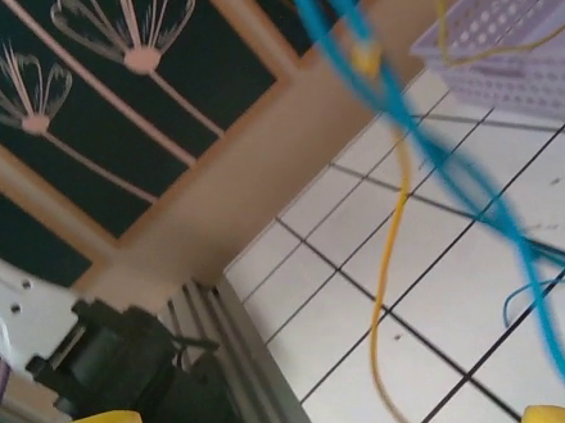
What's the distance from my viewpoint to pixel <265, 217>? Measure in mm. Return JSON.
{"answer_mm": 741}
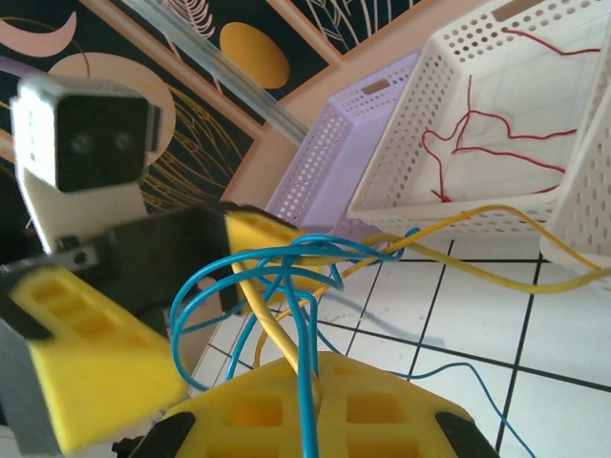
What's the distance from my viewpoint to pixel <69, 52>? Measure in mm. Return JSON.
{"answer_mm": 743}
